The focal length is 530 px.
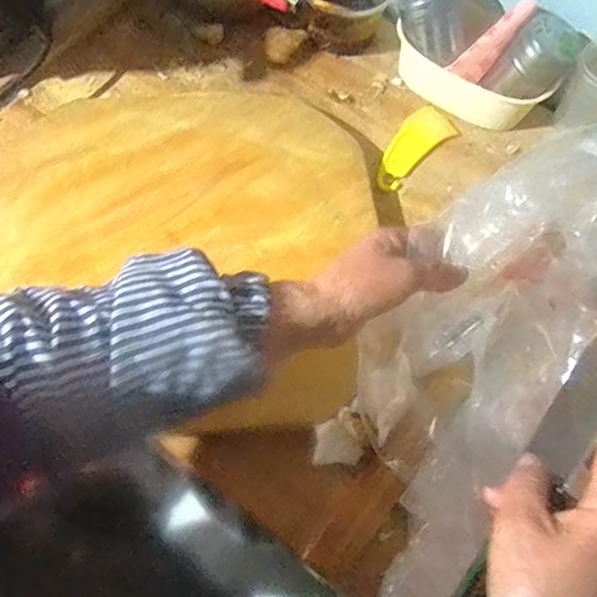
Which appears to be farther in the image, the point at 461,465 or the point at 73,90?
the point at 73,90

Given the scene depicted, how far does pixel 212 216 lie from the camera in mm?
513

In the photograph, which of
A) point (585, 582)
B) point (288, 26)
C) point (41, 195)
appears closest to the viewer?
point (585, 582)

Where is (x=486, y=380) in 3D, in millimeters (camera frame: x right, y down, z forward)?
(156, 68, 445)

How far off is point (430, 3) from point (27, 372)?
49.8cm

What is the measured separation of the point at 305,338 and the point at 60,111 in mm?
399

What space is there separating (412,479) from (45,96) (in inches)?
20.79

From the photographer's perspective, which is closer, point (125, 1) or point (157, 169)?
point (157, 169)

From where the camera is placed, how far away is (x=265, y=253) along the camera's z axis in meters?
0.502

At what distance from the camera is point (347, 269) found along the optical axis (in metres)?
0.335

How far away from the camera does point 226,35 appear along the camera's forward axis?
613 millimetres

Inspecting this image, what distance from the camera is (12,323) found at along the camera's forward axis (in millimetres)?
259

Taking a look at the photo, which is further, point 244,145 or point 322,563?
point 244,145

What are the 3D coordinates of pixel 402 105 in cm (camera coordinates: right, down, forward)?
(11.3, -21.1, 60.0)

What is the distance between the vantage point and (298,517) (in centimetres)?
41.8

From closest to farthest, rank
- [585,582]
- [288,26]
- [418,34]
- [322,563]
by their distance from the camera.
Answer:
[585,582] → [322,563] → [418,34] → [288,26]

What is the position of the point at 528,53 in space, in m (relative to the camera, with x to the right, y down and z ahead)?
(0.214, -0.227, 0.520)

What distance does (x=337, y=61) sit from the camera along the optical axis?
0.618m

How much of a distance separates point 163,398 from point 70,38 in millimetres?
494

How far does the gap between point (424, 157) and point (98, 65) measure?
37.5cm

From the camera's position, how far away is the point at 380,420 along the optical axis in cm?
44.0

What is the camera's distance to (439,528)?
0.401m

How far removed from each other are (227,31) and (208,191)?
0.706 feet
